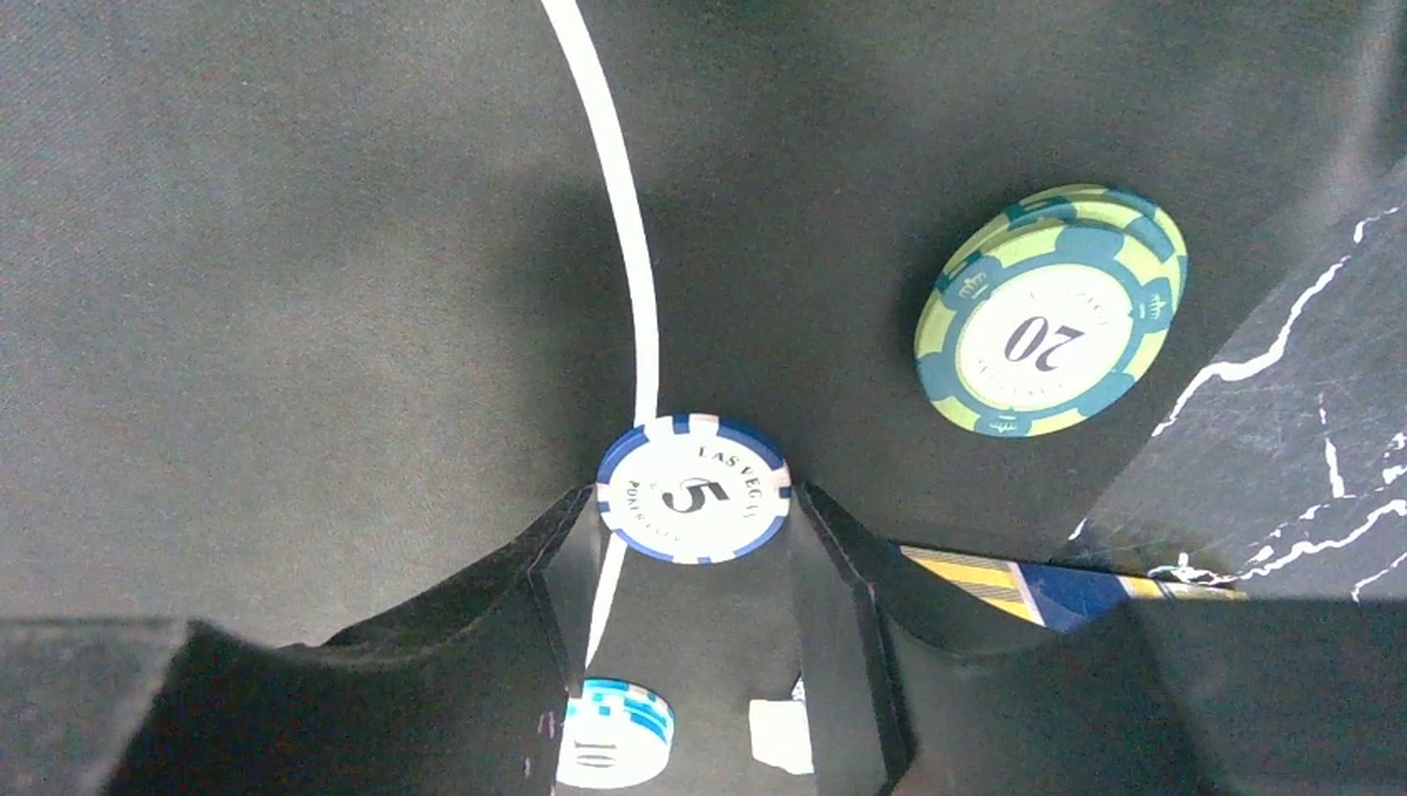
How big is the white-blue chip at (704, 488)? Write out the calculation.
Physical span ~ 4.0 cm
Opposite edges: (596, 488), (790, 488)
Apparent span = 790 - 596 = 194 px
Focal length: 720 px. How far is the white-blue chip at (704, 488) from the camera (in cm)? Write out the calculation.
Distance from the camera = focal length * physical span / apparent span = 720 * 4.0 / 194 = 14.8 cm
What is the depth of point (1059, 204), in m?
0.106
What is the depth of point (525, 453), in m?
0.144
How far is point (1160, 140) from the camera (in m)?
0.106
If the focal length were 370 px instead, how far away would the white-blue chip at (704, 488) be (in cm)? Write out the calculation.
Distance from the camera = focal length * physical span / apparent span = 370 * 4.0 / 194 = 7.6 cm
